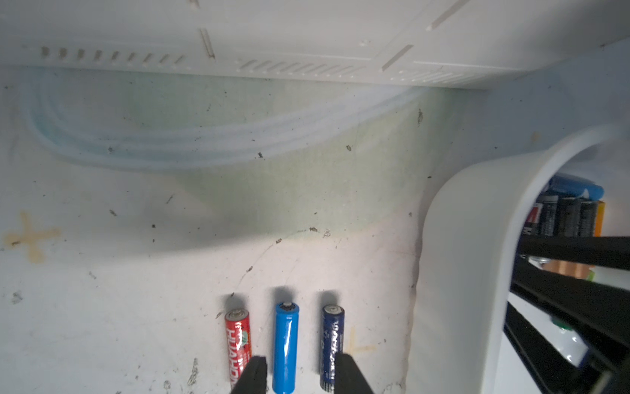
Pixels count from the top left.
I want to know how far the spot at x=10, y=128 is from the camera. Give it in centimeters.
10.9 centimetres
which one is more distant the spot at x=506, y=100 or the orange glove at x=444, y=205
This image doesn't seem to have an orange glove in it.
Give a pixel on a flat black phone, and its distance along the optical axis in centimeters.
No flat black phone in view, so I can't say.
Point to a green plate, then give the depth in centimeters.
I can't spot any green plate.
Which is the far one, the spot at x=496, y=3 or the dark blue battery at x=333, y=345?
the dark blue battery at x=333, y=345
Where in the image can you see a red battery?
x=237, y=345
